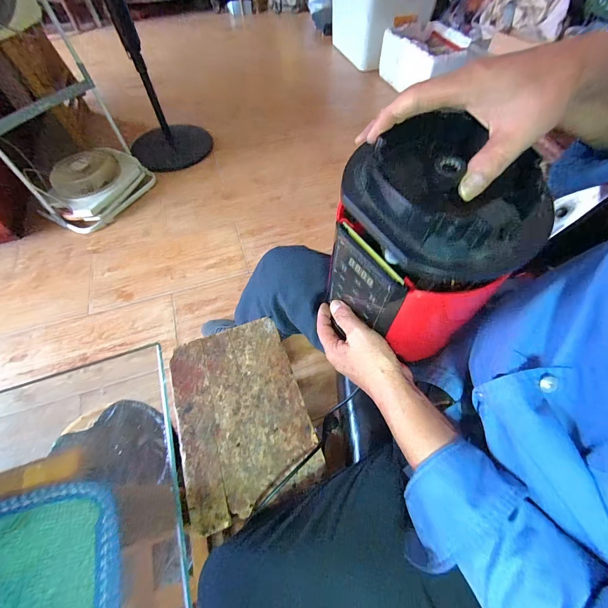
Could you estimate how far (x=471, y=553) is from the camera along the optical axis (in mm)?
242

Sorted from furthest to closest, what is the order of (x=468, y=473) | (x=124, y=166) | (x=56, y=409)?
(x=124, y=166) > (x=56, y=409) > (x=468, y=473)

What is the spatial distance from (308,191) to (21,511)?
1447mm

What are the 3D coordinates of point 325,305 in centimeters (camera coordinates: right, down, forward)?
(3.2, 0.2, 43.2)

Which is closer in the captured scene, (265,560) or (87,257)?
(265,560)

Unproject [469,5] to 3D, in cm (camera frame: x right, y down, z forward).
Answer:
(102.2, -184.6, 183.8)

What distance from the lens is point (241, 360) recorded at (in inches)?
23.40

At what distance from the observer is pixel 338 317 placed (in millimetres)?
374

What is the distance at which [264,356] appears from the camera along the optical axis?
59.8 cm

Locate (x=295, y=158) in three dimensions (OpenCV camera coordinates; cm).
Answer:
(-4.5, -78.9, 161.5)

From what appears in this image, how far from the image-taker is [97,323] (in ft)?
3.49

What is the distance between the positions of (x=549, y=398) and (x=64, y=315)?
1369 millimetres

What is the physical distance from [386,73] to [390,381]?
219.2cm

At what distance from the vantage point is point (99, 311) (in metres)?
1.09

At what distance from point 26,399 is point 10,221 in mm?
828

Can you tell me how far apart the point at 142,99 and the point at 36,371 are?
6.453 ft

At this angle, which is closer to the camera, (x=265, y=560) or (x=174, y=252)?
(x=265, y=560)

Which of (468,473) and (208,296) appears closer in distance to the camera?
(468,473)

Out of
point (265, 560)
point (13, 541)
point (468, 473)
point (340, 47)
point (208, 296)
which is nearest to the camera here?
point (13, 541)

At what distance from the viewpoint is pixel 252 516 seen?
0.45 metres

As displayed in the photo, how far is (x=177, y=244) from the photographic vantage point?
4.208ft

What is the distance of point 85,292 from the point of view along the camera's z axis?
1136 millimetres

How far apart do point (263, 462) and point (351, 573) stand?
19.5 centimetres
